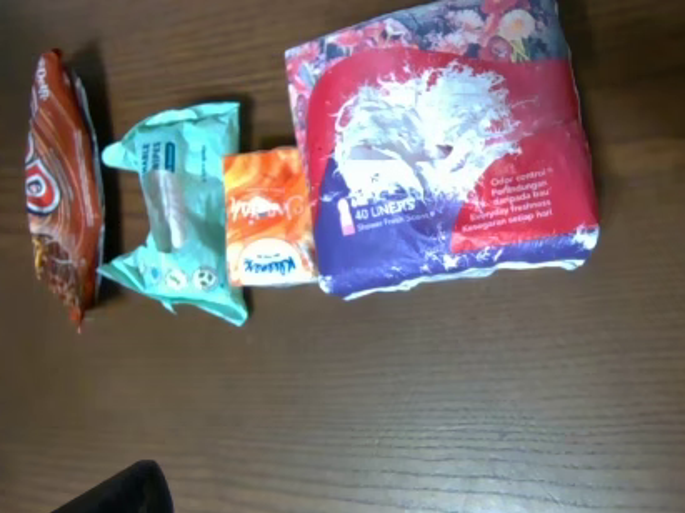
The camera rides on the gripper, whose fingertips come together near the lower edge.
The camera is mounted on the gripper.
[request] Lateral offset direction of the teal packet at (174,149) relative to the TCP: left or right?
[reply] left
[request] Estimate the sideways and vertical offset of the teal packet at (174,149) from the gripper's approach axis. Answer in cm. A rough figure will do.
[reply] left by 14 cm, up by 2 cm
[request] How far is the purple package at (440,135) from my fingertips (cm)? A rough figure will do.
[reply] about 17 cm
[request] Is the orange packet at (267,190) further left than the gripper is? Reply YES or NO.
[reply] YES
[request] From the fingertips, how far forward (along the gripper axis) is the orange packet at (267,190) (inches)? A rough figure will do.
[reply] about 8 in
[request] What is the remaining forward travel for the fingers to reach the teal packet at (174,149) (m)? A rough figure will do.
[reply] about 0.23 m
